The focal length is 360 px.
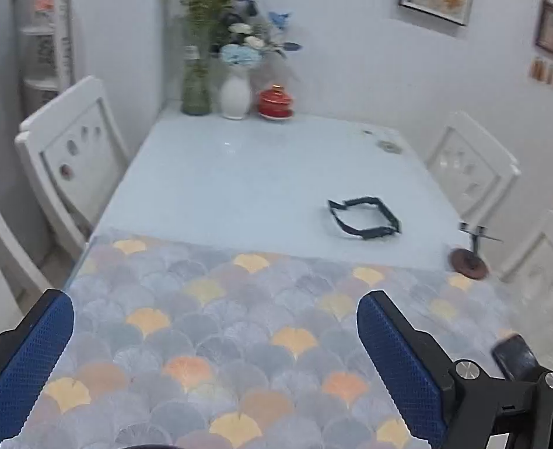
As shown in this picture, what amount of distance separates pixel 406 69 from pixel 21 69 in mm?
1296

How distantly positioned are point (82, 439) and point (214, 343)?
200 mm

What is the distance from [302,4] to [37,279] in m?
0.97

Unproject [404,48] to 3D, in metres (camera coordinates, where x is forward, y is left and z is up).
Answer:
(0.993, -0.431, 0.541)

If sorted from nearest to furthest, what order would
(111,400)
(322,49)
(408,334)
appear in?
(408,334) < (111,400) < (322,49)

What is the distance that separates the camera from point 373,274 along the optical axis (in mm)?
570

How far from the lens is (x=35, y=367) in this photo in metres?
0.07

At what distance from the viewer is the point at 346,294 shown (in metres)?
0.53

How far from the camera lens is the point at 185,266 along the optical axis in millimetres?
513

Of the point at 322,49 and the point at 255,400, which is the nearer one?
the point at 255,400

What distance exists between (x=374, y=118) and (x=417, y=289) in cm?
74.9

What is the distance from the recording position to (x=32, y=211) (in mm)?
1179

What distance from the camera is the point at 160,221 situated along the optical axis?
1.963ft

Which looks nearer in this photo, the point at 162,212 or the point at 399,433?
the point at 399,433

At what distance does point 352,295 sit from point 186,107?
735mm

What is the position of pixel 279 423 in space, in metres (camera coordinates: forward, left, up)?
(0.358, -0.012, -0.222)

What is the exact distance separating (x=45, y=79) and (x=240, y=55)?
57.8cm

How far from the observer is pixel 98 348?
37.7 cm

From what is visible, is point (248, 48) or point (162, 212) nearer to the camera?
point (162, 212)

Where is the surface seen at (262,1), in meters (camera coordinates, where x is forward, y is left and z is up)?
(0.889, 0.016, 0.637)

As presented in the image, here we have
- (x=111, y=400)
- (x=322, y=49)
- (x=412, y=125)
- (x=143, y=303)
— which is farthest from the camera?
(x=412, y=125)

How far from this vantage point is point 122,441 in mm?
299

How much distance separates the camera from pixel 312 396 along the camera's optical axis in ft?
1.29
